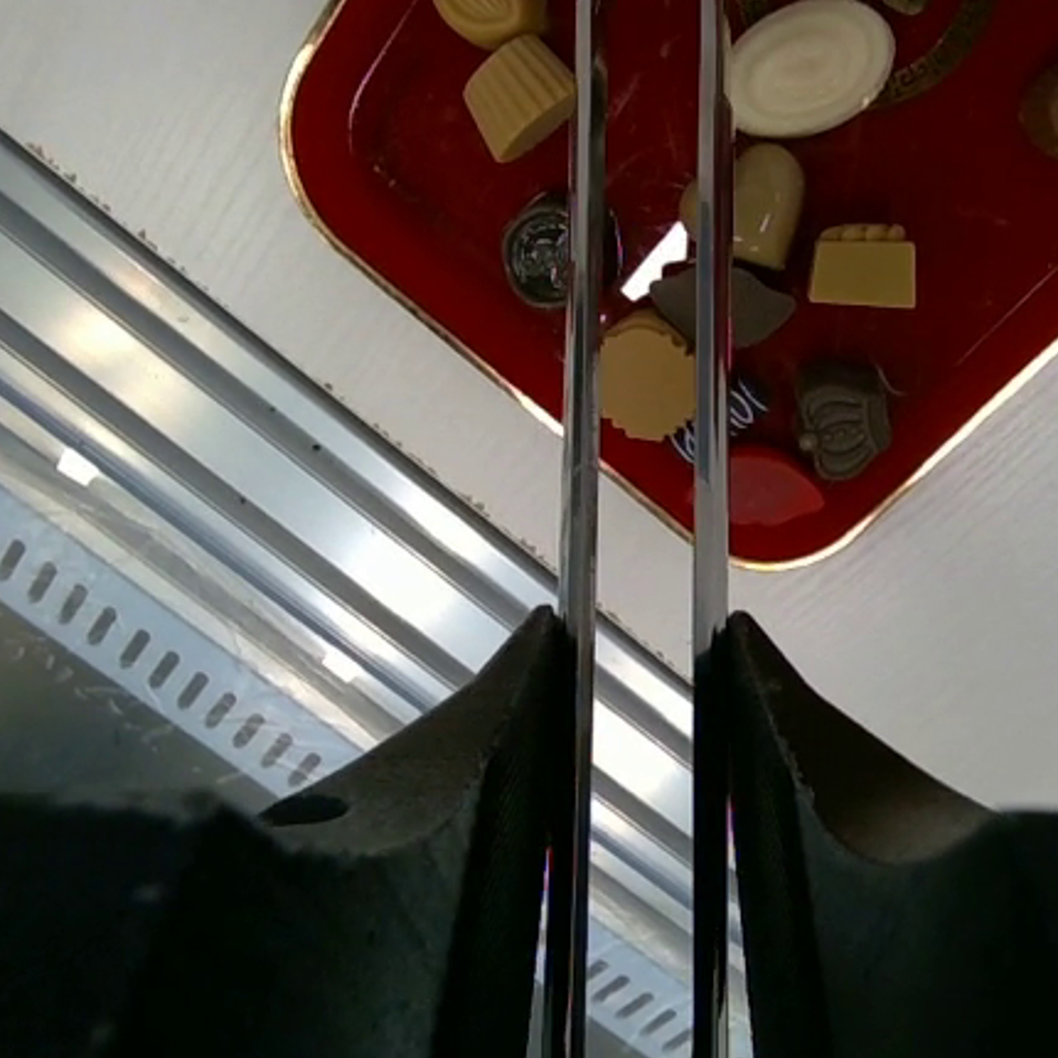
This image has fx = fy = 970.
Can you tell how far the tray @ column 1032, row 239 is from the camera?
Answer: 22.0 cm
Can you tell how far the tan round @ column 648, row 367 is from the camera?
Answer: 22.6 cm
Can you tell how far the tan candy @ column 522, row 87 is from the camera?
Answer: 20.7 cm
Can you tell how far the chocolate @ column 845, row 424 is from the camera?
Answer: 22.8 cm
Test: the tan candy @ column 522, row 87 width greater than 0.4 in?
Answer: Yes
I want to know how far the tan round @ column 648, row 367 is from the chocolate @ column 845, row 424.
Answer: 4.8 cm
